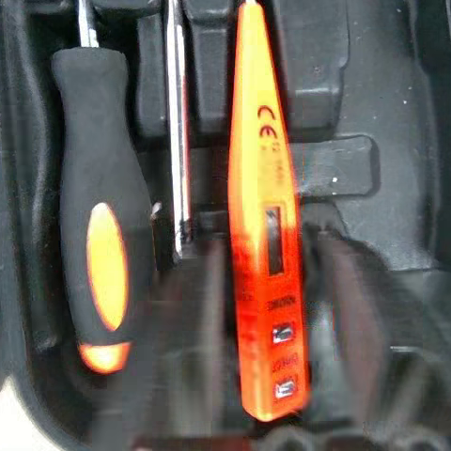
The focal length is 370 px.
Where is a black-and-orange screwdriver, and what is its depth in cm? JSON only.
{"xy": [105, 202], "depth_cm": 9.6}
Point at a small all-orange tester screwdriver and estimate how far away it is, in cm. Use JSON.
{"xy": [262, 201], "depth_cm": 11.3}
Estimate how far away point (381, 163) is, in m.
0.117
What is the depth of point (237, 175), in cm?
11.4
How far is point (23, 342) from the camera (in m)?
0.094
